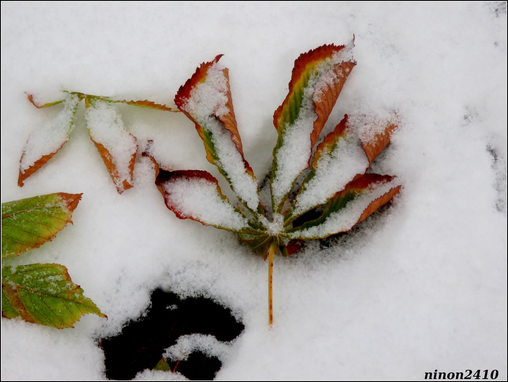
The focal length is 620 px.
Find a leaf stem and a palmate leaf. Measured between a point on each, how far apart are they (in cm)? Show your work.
Leaf stem: at (270, 283), depth ≈ 44.9 cm
Palmate leaf: at (292, 154), depth ≈ 44.9 cm
Gap in the image plane ≈ 9.4 cm
Depth gap = 44.9 − 44.9 = 0.0 cm
Total distance = √(gap in the image plane² + depth gap²) = √(9.4² + 0.0²) = 9.4 cm
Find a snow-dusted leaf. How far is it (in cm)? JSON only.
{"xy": [306, 113], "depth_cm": 44.8}
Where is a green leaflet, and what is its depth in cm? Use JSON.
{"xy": [350, 206], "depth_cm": 44.0}
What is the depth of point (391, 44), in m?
0.48
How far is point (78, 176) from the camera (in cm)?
48.0
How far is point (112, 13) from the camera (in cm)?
50.3
